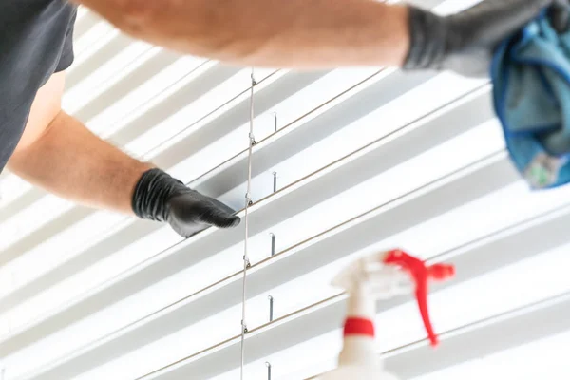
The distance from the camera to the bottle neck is 4 ft.
